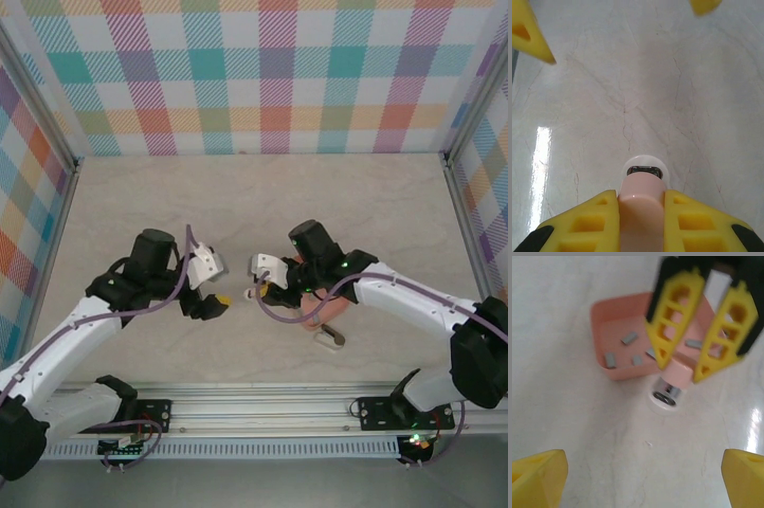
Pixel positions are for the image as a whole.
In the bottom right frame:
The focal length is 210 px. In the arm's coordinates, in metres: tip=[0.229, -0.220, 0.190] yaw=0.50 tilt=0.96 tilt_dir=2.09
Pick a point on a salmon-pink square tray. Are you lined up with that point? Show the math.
Salmon-pink square tray: pixel (619, 300)
Spot straight below the gripper: (649, 482)
Gap right in the picture ≈ -0.042 m
Gap up in the picture ≈ 0.260 m
Picture right, in the arm's axes = (cos(yaw), sin(yaw)) = (cos(0.50), sin(0.50)) = (0.878, 0.479)
Picture up, in the arm's axes = (-sin(yaw), cos(yaw)) = (-0.479, 0.878)
Move = gap right · picture right + gap up · picture up = -0.042 · (0.878, 0.479) + 0.260 · (-0.479, 0.878) = (-0.161, 0.208) m
Target = tip + move = (0.229, -0.220) + (-0.161, 0.208) = (0.068, -0.012) m
Distance to move = √((-0.161)² + 0.208²) = 0.263 m
Lined up (within 0.02 m)? 0.263 ≥ 0.02, so no
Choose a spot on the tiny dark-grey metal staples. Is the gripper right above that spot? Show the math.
Tiny dark-grey metal staples: pixel (630, 338)
Spot straight below the gripper: (649, 482)
Gap right in the picture ≈ -0.025 m
Gap up in the picture ≈ 0.210 m
Picture right, in the arm's axes = (cos(yaw), sin(yaw)) = (cos(0.50), sin(0.50)) = (0.878, 0.479)
Picture up, in the arm's axes = (-sin(yaw), cos(yaw)) = (-0.479, 0.878)
Move = gap right · picture right + gap up · picture up = -0.025 · (0.878, 0.479) + 0.210 · (-0.479, 0.878) = (-0.123, 0.172) m
Target = tip + move = (0.229, -0.220) + (-0.123, 0.172) = (0.106, -0.048) m
Distance to move = √((-0.123)² + 0.172²) = 0.211 m
Lined up (within 0.02 m)? 0.211 ≥ 0.02, so no
